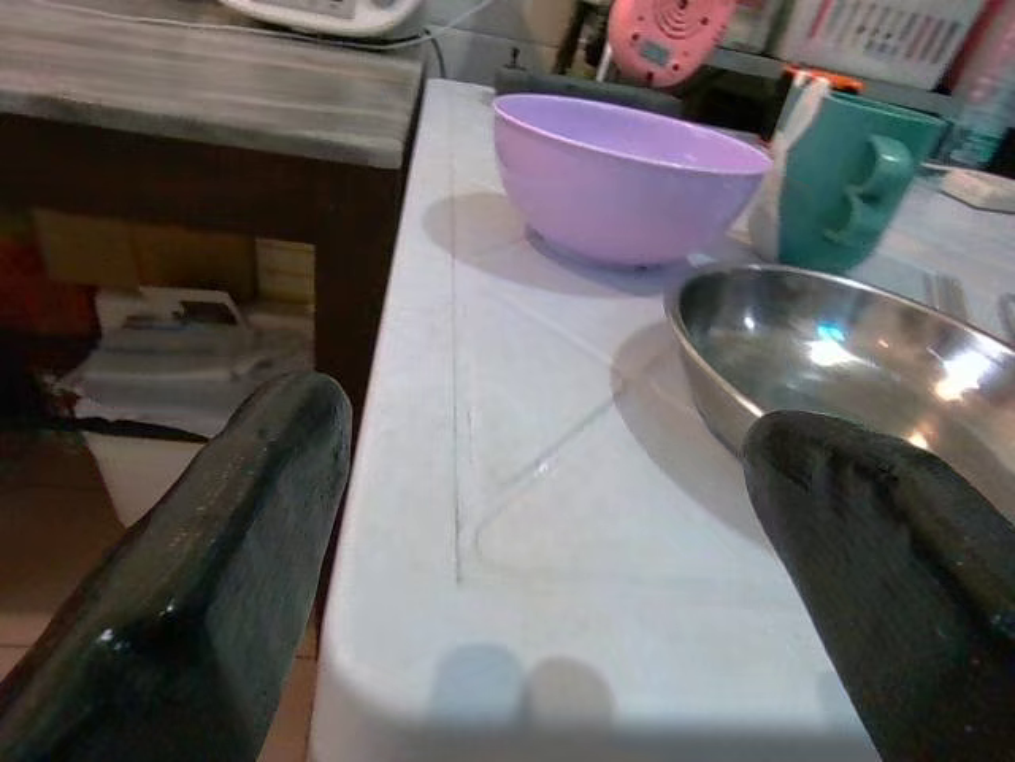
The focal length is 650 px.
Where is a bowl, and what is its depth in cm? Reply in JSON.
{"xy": [622, 173], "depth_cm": 27.0}
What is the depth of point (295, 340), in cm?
98.9
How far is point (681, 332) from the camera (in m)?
0.213
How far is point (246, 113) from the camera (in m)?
0.458
